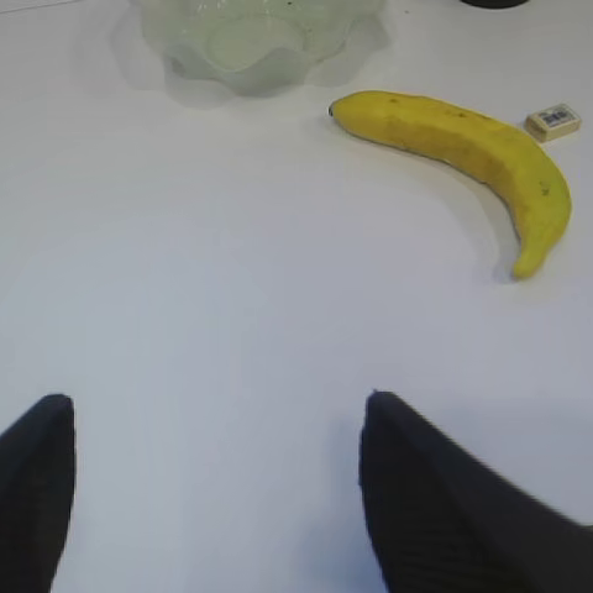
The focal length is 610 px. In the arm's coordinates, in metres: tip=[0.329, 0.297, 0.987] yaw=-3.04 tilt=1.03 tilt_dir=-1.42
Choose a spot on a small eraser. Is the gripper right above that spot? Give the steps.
Small eraser: at (554, 119)
Going straight down, the gripper lands: below the image
Offset right in the image ≈ 0.240 m
Offset up in the image ≈ 0.326 m
Image right, in the arm's axes = (cos(yaw), sin(yaw)) = (cos(-3.04), sin(-3.04)) = (-0.995, -0.101)
Image up, in the arm's axes = (-sin(yaw), cos(yaw)) = (0.101, -0.995)
Move = offset right × image right + offset up × image up = 0.240 × (-0.995, -0.101) + 0.326 × (0.101, -0.995) = (-0.206, -0.349) m
New position = tip + move = (0.329, 0.297) + (-0.206, -0.349) = (0.123, -0.052) m
Length of the move = √((-0.206)² + (-0.349)²) = 0.405 m
Lined up (within 0.02 m)? 0.405 ≥ 0.02, so no
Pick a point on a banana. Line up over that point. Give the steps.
Banana: at (465, 146)
Going straight down, the gripper lands: below the image
Offset right in the image ≈ 0.163 m
Offset up in the image ≈ 0.289 m
Image right, in the arm's axes = (cos(yaw), sin(yaw)) = (cos(-3.04), sin(-3.04)) = (-0.995, -0.101)
Image up, in the arm's axes = (-sin(yaw), cos(yaw)) = (0.101, -0.995)
Move = offset right × image right + offset up × image up = 0.163 × (-0.995, -0.101) + 0.289 × (0.101, -0.995) = (-0.133, -0.304) m
New position = tip + move = (0.329, 0.297) + (-0.133, -0.304) = (0.196, -0.007) m
Length of the move = √((-0.133)² + (-0.304)²) = 0.332 m
Already lined up (within 0.02 m)? 0.332 ≥ 0.02, so no
